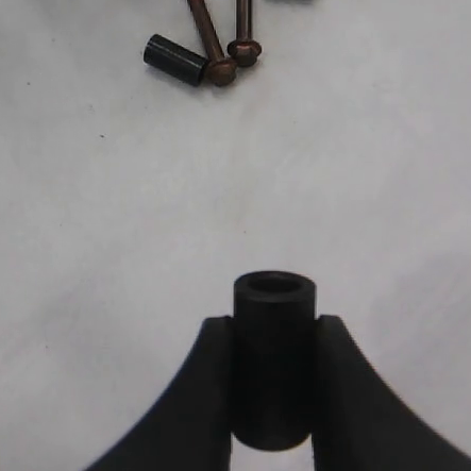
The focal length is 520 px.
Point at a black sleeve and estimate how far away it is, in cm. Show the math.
Pixel: (273, 360)
Edges: (274, 271), (274, 450)
Span in pixels = 450 - 271 = 179 px
Actual span ≈ 3.6 cm
Depth = focal length · actual span / span in pixels = 520 · 3.6 / 179 = 10.5 cm
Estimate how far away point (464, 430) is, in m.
0.295
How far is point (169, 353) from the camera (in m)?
0.284
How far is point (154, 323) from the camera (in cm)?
28.5
